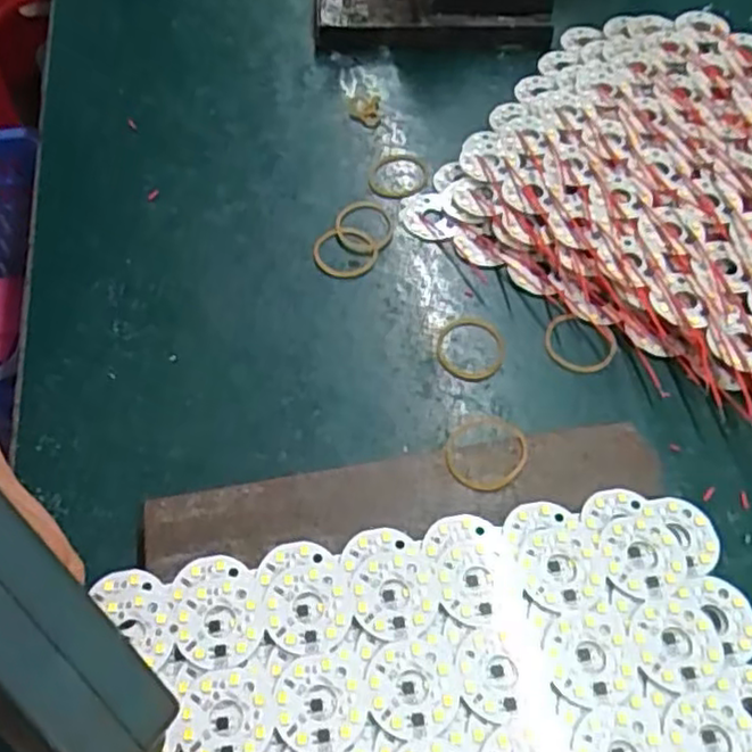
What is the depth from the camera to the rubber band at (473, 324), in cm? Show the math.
Edges: (433, 350), (505, 350)
Real size across the line of sight: about 3.3 cm
Size in the image = 505 - 433 = 72 px
Focal length: about 750 px
Depth = focal length * real size / size in the image = 750 * 3.3 / 72 = 34.4 cm
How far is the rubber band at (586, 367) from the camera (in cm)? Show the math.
Edges: (544, 331), (614, 359)
Real size across the line of sight: about 3.5 cm
Size in the image = sqrt((614 - 544)^2 + (359 - 331)^2) = 75 px
Depth = focal length * real size / size in the image = 750 * 3.5 / 75 = 35.0 cm
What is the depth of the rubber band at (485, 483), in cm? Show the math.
Edges: (442, 453), (529, 453)
Real size across the line of sight: about 3.5 cm
Size in the image = 529 - 442 = 87 px
Depth = focal length * real size / size in the image = 750 * 3.5 / 87 = 30.2 cm
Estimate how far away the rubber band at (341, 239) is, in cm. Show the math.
Edges: (312, 246), (382, 247)
Real size across the line of sight: about 3.5 cm
Size in the image = sqrt((382 - 312)^2 + (247 - 246)^2) = 70 px
Depth = focal length * real size / size in the image = 750 * 3.5 / 70 = 37.5 cm
